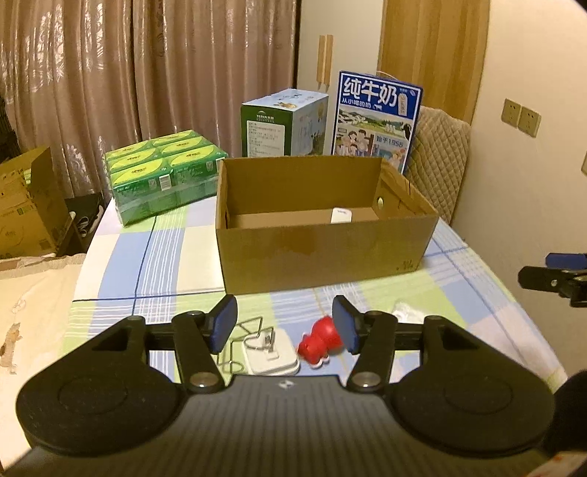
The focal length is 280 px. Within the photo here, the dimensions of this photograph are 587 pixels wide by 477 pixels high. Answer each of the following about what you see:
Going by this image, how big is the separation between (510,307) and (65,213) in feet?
5.27

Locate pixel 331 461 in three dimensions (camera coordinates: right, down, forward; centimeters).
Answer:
(0.7, 4.0, 3.7)

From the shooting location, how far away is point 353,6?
26.96 inches

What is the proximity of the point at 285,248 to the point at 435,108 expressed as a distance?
82.0 cm

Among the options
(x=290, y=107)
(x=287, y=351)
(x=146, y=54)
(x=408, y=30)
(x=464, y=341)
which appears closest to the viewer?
(x=464, y=341)

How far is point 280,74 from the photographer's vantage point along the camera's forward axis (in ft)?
4.46

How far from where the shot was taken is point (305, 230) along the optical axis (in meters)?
0.35

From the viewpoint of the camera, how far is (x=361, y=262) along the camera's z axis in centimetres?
41.5

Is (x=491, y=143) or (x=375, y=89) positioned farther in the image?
(x=491, y=143)

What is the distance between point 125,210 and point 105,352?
1.705 ft

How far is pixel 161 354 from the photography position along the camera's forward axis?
316mm

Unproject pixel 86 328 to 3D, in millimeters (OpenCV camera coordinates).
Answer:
(-317, 140, 321)

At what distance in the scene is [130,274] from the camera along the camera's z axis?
41.7 centimetres

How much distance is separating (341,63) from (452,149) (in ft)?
1.70

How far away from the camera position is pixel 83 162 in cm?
127.2

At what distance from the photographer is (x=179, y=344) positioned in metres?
0.08

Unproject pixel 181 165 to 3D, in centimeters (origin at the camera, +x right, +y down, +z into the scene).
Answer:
(-23.2, -15.1, 52.9)

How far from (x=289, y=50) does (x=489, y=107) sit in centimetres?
104.5

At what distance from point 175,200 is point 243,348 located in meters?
0.38

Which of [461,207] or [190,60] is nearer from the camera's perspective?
[461,207]

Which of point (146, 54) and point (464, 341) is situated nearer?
point (464, 341)

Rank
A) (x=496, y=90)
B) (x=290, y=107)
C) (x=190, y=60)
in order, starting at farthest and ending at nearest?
1. (x=190, y=60)
2. (x=496, y=90)
3. (x=290, y=107)

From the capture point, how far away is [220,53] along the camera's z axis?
1.17m
